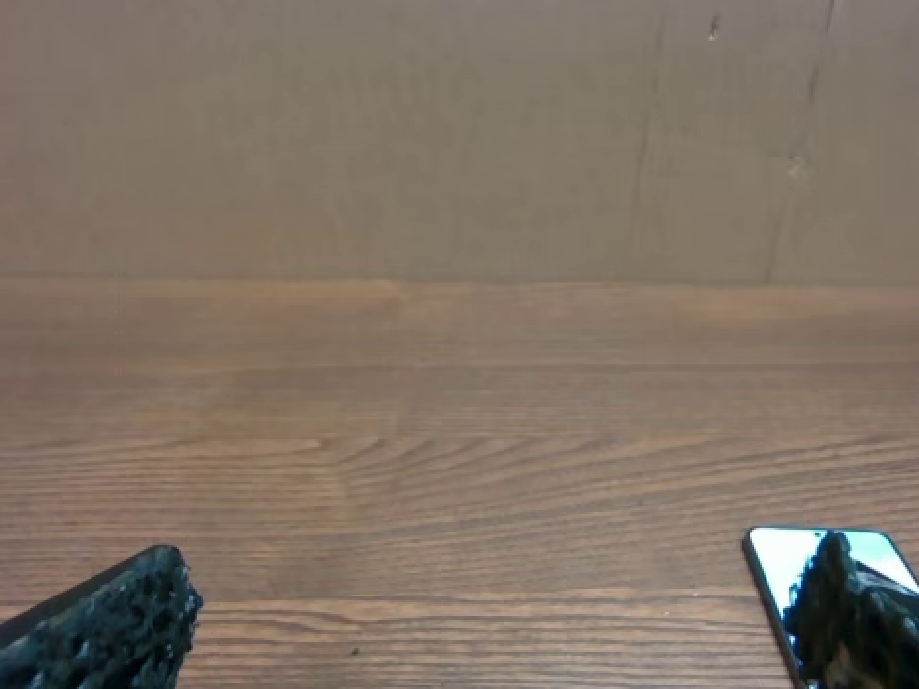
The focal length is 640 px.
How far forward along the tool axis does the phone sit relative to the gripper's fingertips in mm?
176mm
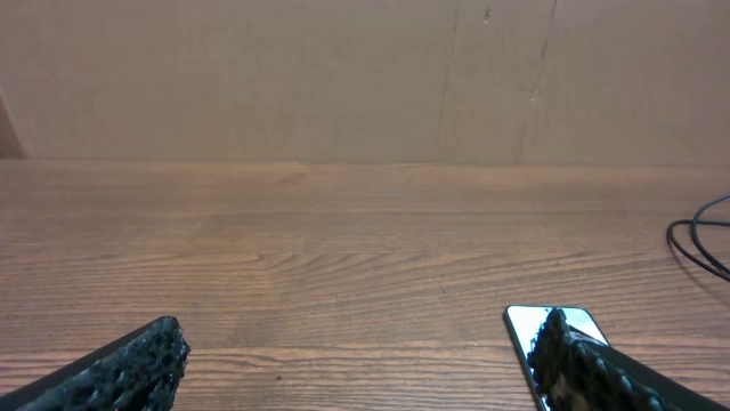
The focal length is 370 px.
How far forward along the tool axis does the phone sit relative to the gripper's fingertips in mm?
176mm
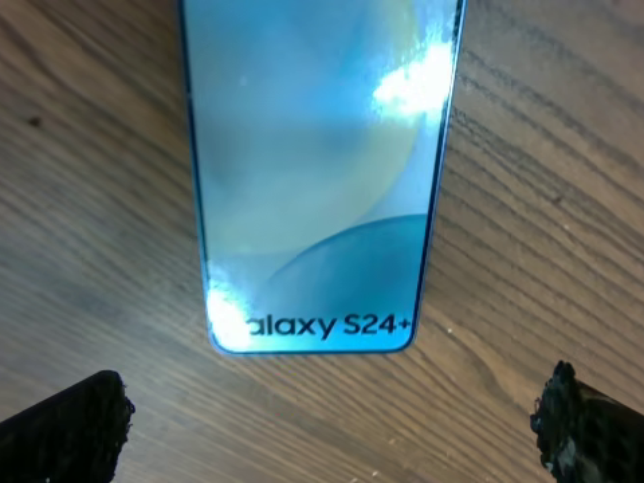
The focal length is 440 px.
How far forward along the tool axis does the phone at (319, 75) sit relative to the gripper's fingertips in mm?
57mm
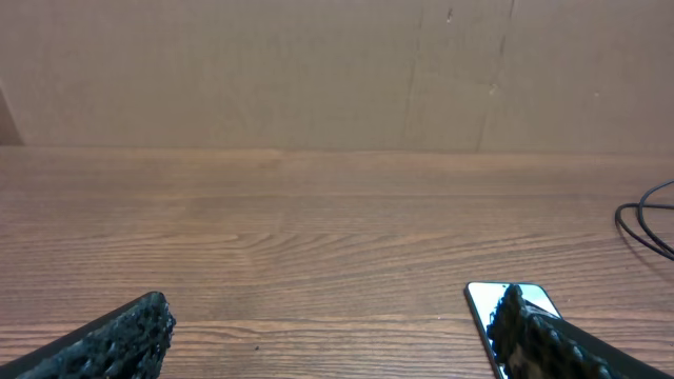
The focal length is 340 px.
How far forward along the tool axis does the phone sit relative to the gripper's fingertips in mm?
177mm
